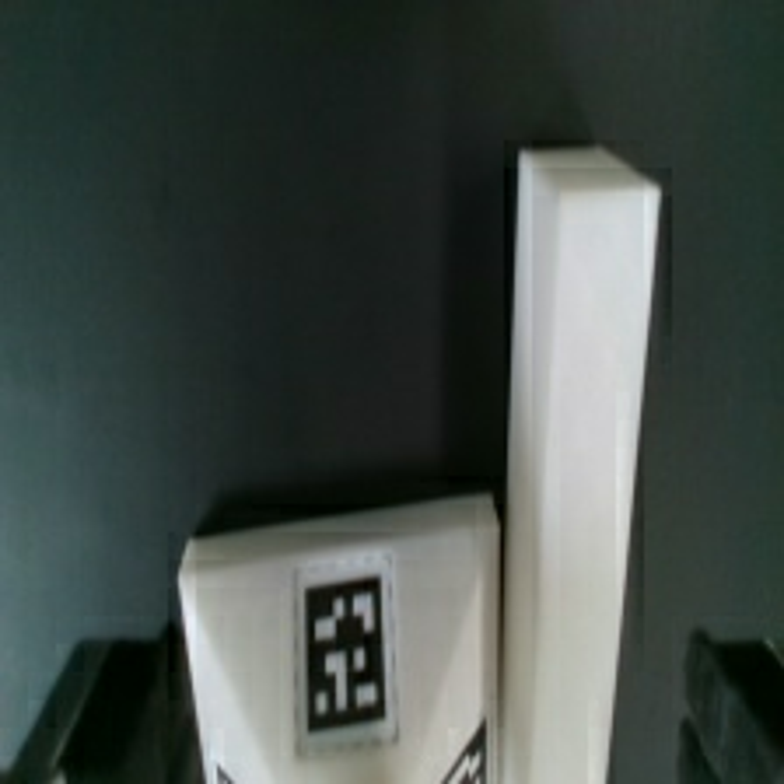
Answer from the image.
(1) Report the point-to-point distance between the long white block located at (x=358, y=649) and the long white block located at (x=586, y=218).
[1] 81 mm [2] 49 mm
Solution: 1
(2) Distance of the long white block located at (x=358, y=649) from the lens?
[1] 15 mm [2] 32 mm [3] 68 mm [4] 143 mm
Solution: 4
